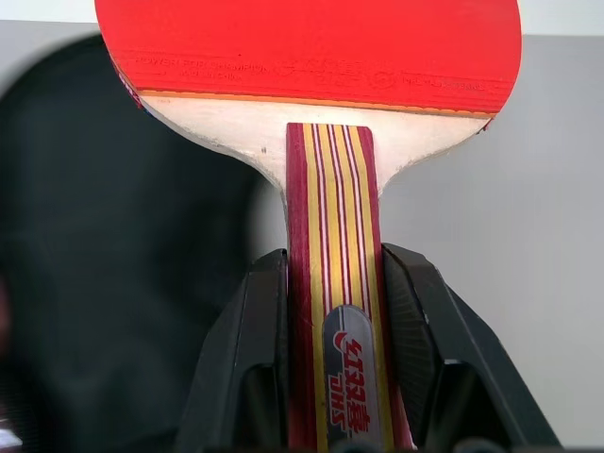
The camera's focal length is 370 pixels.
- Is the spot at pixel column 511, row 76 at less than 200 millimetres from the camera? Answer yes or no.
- Yes
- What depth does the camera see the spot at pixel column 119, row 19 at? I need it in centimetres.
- About 11 centimetres from the camera.
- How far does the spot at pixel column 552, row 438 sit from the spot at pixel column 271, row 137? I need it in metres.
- 0.09 metres
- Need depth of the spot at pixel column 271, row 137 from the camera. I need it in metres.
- Maybe 0.11 metres.
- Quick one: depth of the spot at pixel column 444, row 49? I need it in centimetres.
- Looks like 12 centimetres.
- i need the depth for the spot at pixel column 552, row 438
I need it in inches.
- About 2 inches.
